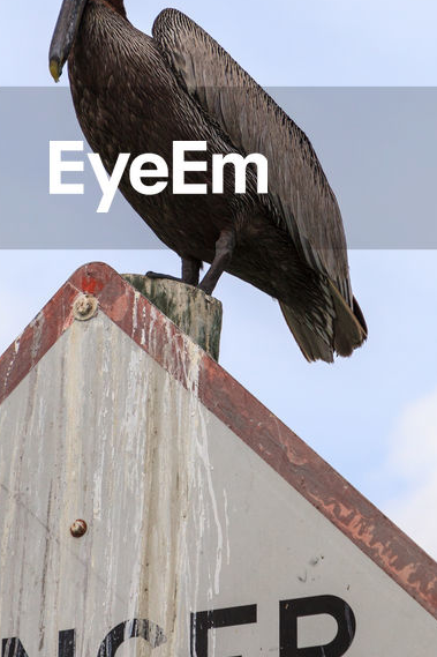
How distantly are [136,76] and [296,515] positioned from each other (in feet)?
9.95

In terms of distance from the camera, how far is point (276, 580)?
2364mm

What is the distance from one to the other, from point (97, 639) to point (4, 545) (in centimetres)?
22

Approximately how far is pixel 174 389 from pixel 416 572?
18.3 inches

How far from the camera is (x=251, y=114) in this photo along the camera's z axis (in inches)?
220

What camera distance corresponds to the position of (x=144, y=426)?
253 cm

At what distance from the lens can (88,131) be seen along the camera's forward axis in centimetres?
530

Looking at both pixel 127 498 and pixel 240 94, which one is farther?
pixel 240 94

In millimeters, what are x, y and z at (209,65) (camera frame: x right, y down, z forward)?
(-28, -845, 5488)

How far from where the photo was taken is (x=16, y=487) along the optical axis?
253 centimetres

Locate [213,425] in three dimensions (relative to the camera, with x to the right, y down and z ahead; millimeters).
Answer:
(-7, 138, 2491)

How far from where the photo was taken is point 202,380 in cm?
252

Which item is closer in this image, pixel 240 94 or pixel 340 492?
pixel 340 492

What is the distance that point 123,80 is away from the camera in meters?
5.21

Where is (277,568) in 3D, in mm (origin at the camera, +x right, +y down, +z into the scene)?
(79, 322, 2365)

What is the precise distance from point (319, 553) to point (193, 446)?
0.86ft

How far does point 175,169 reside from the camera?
524cm

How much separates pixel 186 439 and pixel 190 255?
2853mm

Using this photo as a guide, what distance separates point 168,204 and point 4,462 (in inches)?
105

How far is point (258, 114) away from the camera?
5.64m

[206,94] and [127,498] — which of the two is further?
[206,94]
